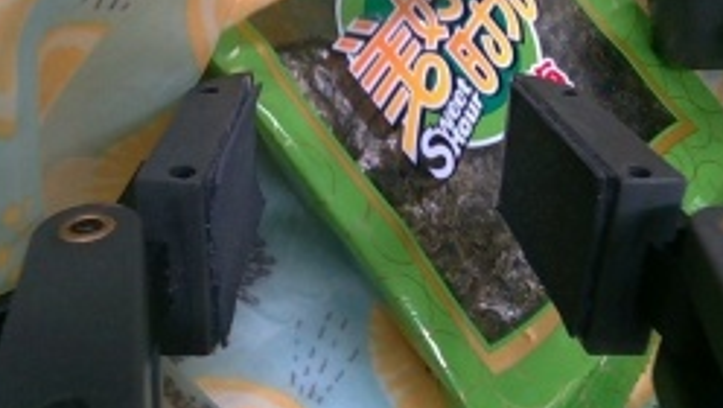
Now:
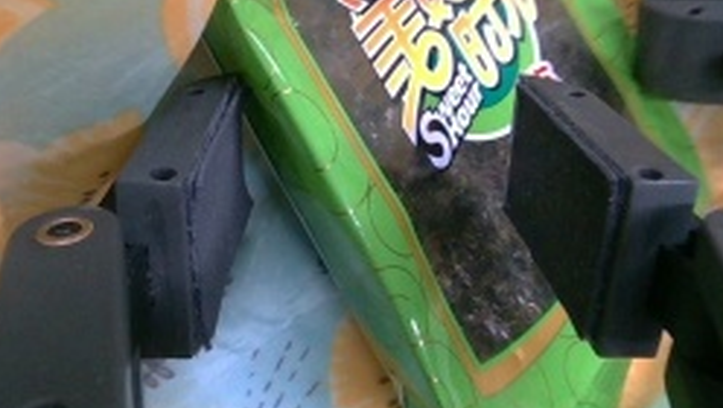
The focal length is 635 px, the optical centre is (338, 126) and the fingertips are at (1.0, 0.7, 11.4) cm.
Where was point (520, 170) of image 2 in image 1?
[512, 173]
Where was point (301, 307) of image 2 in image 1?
[338, 283]
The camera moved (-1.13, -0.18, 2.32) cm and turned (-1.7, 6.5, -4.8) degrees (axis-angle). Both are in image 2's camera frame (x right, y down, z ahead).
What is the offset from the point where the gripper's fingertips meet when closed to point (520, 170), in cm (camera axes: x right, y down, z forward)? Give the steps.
Match in image 1: (512, 173)
Lens distortion: small
Without the rotation = (512, 173) rotated by (1.7, -6.5, 4.8) degrees = (433, 164)
Parallax in x = 433 − 520 = -87 px
Pixels from centre = 433 − 338 = 95 px
Depth = (focal length × move right − pixels from centre × move ahead) / parallax = (635 × (-1.13) − 95 × 2.32) / (-87) = (-717.55 − 220.4) / (-87) = -937.95 / (-87) = 10.8 cm
Right of the camera = (x − centre x) × depth / focal length = (520 − 338) × 10.8 / 635 = 3.1 cm
Down from the camera = (y − centre y) × depth / focal length = (170 − 126) × 10.8 / 635 = 0.7 cm
Offset = (right, down, depth) − fingertips = (3.1, 0.7, 10.8) − (1.0, 0.7, 11.4) = (2.1, 0.0, -0.6) cm
Is that point where the fingertips would close? maybe
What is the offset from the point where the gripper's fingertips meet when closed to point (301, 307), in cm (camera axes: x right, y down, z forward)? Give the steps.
Match in image 1: (338, 283)
Lens distortion: small
Without the rotation = (338, 283) rotated by (1.7, -6.5, 4.8) degrees = (254, 261)
Parallax in x = 254 − 301 = -47 px
Pixels from centre = 254 − 338 = -84 px
Depth = (focal length × move right − pixels from centre × move ahead) / parallax = (635 × (-1.13) − (-84) × 2.32) / (-47) = (-717.55 − (-194.88)) / (-47) = -522.67 / (-47) = 11.1 cm
Right of the camera = (x − centre x) × depth / focal length = (301 − 338) × 11.1 / 635 = -0.6 cm
Down from the camera = (y − centre y) × depth / focal length = (307 − 126) × 11.1 / 635 = 3.2 cm
Offset = (right, down, depth) − fingertips = (-0.6, 3.2, 11.1) − (1.0, 0.7, 11.4) = (-1.6, 2.5, -0.3) cm
Is that point where the fingertips would close? no
